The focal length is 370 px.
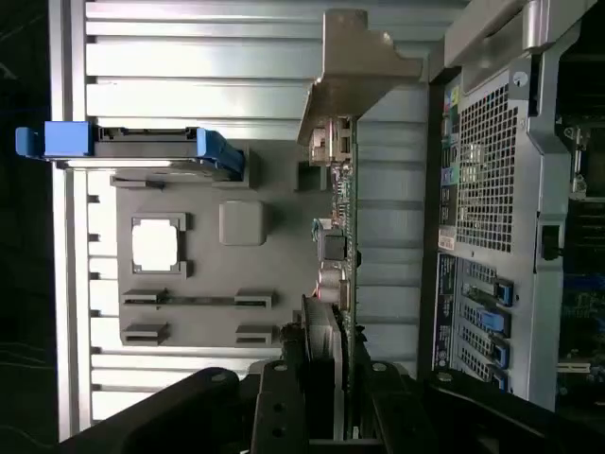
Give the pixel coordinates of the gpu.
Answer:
[346, 227]

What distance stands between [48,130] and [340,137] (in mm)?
187

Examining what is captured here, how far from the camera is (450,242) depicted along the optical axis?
0.332 metres

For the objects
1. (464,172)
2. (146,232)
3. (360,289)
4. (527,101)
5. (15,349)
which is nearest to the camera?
(527,101)

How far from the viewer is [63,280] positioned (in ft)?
1.265

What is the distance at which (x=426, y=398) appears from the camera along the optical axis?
10.1 centimetres

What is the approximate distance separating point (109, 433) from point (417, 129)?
1.182 feet

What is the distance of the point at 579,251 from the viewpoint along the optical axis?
35.6 centimetres

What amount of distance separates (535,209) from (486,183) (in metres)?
0.066

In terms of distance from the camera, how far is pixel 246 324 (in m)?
0.378

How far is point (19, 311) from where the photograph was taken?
1292 millimetres

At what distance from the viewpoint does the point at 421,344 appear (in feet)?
1.213

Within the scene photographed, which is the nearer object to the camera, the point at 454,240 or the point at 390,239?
the point at 454,240

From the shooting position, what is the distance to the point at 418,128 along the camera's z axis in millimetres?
368

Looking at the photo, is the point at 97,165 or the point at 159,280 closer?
the point at 97,165

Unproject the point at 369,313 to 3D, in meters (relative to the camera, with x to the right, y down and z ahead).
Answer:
(0.070, 0.084, 0.383)

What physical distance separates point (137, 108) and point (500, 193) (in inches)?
13.41

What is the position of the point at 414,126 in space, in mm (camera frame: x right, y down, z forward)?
(112, -104, 368)
